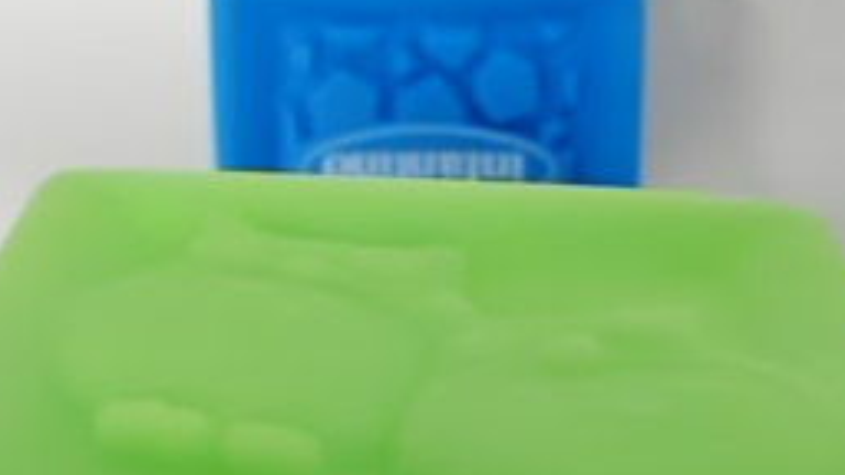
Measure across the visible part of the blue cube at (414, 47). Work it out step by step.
Actual size ≈ 5.3 cm
Edge pixels: (216, 47), (642, 47)
Apparent size = 642 - 216 = 426 px
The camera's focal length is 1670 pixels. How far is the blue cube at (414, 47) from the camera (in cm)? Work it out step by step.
Distance = focal length × actual size / apparent size = 1670 × 5.3 / 426 = 20.8 cm
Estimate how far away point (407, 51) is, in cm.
20.8
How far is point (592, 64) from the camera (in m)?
0.208
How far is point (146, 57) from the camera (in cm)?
25.9
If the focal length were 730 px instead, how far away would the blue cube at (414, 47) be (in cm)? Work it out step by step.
Distance = focal length × actual size / apparent size = 730 × 5.3 / 426 = 9.1 cm
